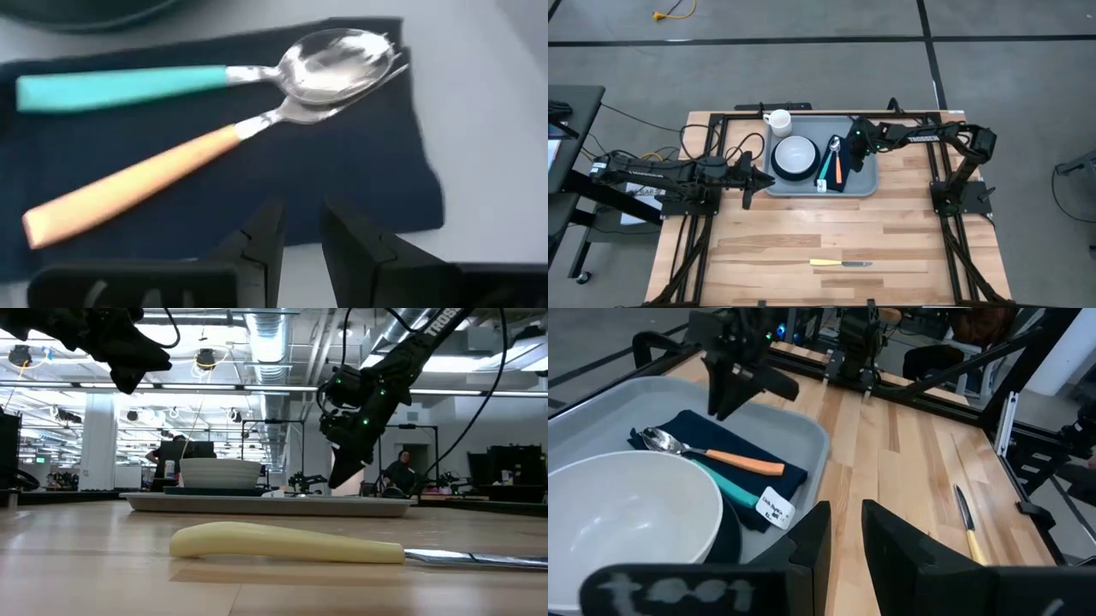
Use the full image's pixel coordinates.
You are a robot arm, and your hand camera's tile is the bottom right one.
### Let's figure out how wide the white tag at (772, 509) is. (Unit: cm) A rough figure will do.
3

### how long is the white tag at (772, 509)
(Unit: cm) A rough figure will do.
5

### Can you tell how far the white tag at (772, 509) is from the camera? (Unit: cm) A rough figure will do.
34

